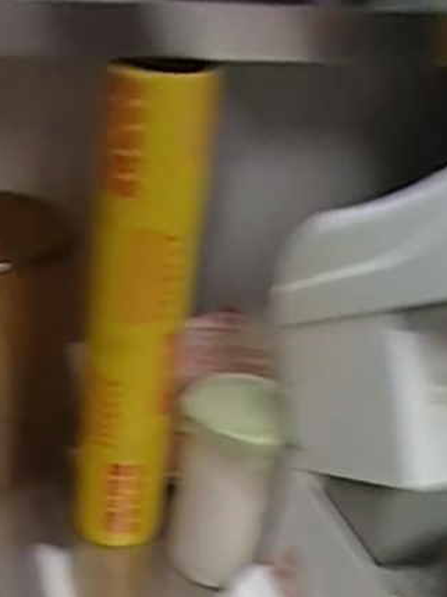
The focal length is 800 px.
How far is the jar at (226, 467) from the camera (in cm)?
75.5
